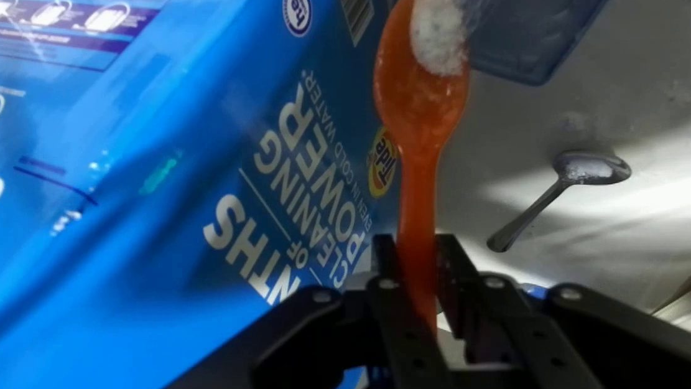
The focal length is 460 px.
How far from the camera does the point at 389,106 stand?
0.518ft

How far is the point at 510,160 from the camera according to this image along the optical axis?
1.000 ft

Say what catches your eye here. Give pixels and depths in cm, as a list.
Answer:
- blue cup (537, 34): 16.8 cm
- metal spoon (563, 183): 29.7 cm
- orange spoon (420, 124): 15.6 cm
- blue box (183, 184): 14.4 cm

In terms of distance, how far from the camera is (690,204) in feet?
0.905

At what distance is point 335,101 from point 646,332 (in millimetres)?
152

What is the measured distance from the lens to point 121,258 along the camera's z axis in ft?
0.424

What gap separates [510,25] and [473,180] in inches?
6.92

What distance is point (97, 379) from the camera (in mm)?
130

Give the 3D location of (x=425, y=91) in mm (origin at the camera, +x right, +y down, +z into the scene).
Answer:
(27, -34, 154)

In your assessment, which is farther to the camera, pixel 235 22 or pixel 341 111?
pixel 341 111

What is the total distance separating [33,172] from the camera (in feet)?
0.407

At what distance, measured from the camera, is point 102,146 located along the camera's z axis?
125 mm

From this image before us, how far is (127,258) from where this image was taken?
0.131 meters

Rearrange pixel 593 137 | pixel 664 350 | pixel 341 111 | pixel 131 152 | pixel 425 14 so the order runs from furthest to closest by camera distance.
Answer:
pixel 593 137 → pixel 341 111 → pixel 425 14 → pixel 131 152 → pixel 664 350

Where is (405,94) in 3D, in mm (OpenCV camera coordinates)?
(20, -34, 155)

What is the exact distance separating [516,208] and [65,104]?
0.297 meters

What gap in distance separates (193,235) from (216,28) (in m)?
0.068

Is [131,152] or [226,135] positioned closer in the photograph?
[131,152]
